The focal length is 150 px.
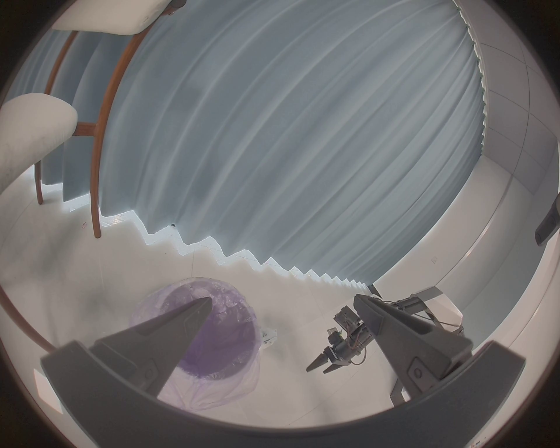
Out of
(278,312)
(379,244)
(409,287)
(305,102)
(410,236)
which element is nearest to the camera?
(305,102)

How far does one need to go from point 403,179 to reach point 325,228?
58.0 cm

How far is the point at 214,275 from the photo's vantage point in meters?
0.619

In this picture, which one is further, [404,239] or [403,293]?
[403,293]

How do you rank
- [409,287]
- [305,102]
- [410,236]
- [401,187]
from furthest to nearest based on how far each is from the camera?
[409,287], [410,236], [401,187], [305,102]

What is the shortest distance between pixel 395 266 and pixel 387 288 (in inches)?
12.29

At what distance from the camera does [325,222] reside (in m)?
0.798

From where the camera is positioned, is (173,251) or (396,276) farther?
(396,276)

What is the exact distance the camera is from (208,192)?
489 mm

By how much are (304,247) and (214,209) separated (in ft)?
1.774

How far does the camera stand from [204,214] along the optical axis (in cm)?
52.0

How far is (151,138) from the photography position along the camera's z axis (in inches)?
14.59

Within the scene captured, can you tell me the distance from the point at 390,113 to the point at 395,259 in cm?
176.6

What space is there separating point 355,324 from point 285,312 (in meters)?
0.457

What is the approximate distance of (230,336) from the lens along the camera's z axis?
29.7cm

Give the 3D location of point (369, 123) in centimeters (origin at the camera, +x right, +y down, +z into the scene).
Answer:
(39.5, -44.4, 52.6)

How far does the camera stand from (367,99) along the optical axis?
393mm

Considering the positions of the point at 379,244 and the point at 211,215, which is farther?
the point at 379,244

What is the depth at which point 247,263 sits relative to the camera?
2.673ft

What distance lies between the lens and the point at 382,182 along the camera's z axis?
0.708 m

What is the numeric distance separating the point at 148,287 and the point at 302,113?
2.663 feet

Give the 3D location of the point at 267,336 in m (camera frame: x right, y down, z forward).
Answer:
(-0.047, 0.407, 0.467)

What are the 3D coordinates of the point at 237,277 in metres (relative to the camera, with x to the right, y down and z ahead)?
(-0.209, 0.260, 0.696)
